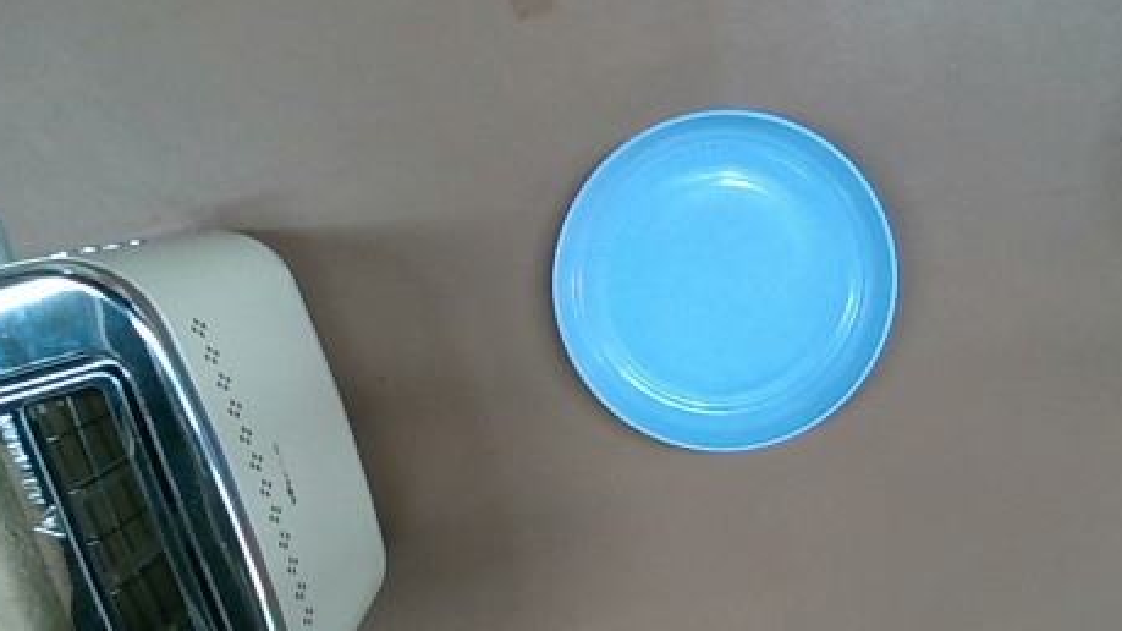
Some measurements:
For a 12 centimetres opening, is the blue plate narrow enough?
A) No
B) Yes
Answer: A)
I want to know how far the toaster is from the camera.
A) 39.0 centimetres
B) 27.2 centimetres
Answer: A)
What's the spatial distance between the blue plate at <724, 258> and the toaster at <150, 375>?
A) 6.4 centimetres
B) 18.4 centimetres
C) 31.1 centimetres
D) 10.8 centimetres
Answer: C)
